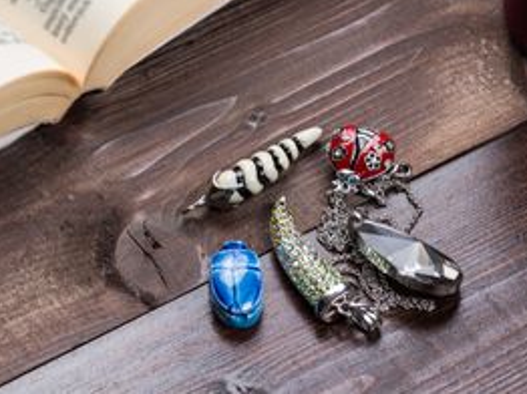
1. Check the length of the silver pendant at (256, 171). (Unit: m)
Somewhere around 0.054 m.
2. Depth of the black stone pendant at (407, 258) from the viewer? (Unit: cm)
82.2 cm from the camera.
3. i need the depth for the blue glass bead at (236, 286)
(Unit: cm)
Around 81.4 cm.
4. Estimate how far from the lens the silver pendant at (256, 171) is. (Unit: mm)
That's 853 mm.
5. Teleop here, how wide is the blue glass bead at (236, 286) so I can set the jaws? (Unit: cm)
My estimate is 1.7 cm.
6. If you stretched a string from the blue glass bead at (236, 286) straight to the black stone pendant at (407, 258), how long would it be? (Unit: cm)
Best guess: 5.7 cm.
